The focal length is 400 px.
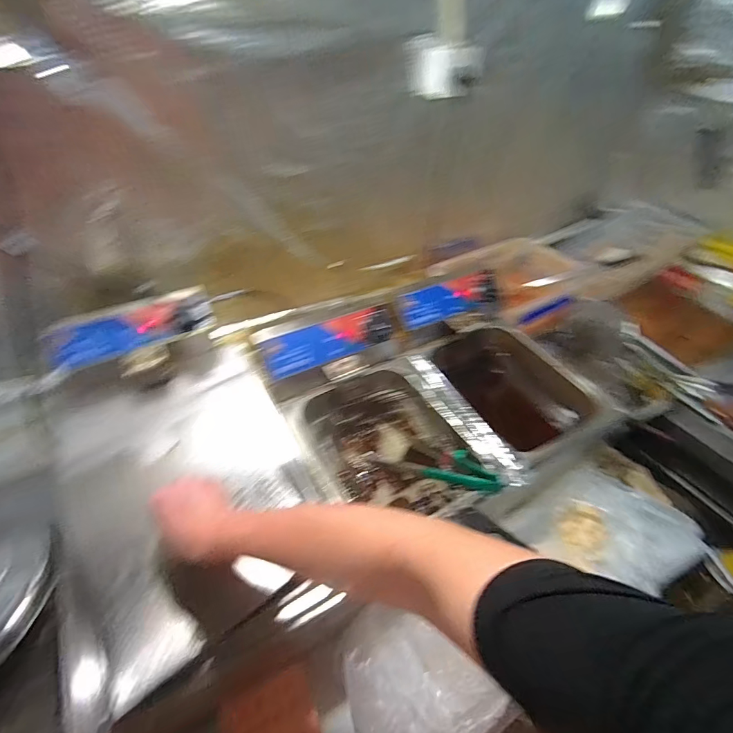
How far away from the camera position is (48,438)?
75.3 cm

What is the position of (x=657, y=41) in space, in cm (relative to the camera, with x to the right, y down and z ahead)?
(71.9, -80.4, 99.5)

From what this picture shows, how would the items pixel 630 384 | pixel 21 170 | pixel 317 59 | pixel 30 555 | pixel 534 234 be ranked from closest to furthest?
pixel 21 170
pixel 30 555
pixel 317 59
pixel 630 384
pixel 534 234

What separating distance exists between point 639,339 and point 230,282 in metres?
1.063

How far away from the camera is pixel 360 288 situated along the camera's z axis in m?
1.116

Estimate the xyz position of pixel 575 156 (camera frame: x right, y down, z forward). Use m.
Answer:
(0.647, -0.649, 1.245)

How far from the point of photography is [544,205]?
132.9cm

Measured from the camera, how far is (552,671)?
0.729 ft

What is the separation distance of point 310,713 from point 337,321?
1.968 ft

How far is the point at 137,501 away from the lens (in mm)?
564

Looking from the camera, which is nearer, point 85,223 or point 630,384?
point 85,223

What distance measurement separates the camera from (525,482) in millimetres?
661

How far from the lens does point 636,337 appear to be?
3.555 ft

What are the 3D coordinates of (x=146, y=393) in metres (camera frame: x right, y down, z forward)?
(-0.407, 0.049, 0.744)

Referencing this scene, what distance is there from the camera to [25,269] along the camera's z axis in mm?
633

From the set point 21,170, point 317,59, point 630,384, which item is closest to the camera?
point 21,170

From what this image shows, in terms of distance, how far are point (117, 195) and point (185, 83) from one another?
0.714 ft

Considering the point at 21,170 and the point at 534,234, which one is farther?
the point at 534,234

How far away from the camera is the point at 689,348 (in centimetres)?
127.7

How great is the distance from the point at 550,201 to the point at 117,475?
1.404 metres

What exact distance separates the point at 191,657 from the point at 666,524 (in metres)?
0.796

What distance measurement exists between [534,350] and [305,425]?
0.518 meters

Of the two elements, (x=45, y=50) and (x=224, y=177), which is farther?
(x=224, y=177)
